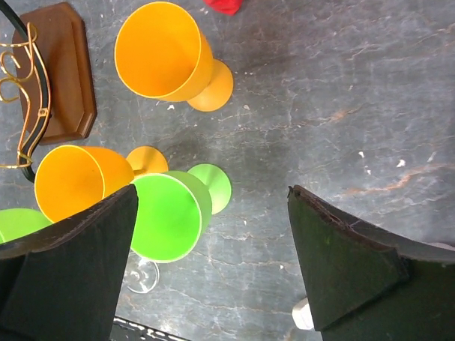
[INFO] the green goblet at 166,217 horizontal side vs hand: Left
